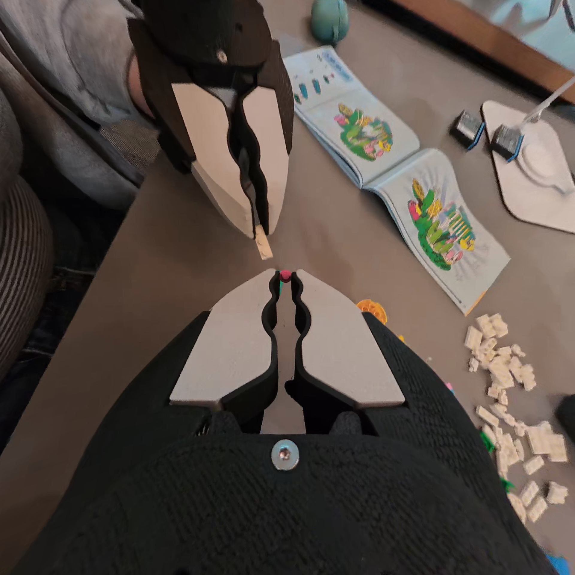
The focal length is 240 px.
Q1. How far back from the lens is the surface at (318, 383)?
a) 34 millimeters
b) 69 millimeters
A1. b

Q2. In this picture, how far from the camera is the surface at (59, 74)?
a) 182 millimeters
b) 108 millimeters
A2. a

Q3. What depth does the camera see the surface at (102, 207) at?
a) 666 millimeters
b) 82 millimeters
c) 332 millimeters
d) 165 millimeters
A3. c

